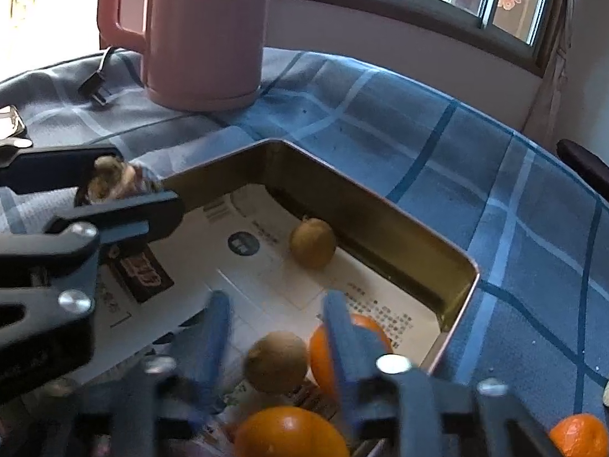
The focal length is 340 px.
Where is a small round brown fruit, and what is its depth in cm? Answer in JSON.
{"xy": [313, 239], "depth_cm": 18.1}
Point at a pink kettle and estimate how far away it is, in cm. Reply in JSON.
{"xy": [202, 39], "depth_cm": 30.0}
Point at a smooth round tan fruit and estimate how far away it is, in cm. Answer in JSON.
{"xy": [276, 361], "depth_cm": 11.6}
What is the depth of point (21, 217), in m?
0.177
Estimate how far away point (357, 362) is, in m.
0.077
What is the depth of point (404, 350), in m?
0.154
